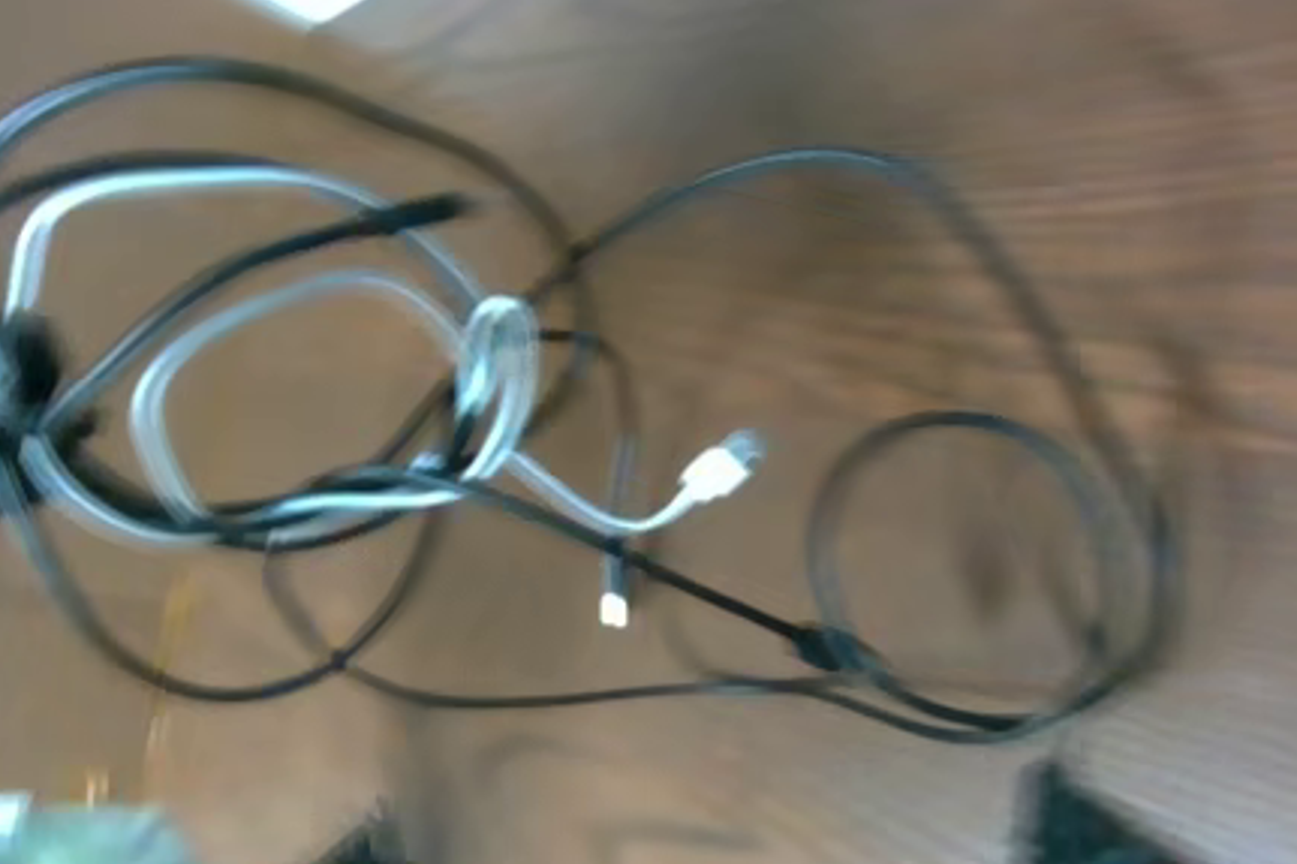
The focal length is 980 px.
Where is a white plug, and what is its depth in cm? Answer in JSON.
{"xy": [717, 471], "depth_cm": 43.9}
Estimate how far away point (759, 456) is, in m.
0.429
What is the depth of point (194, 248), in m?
0.944
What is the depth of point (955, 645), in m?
0.350
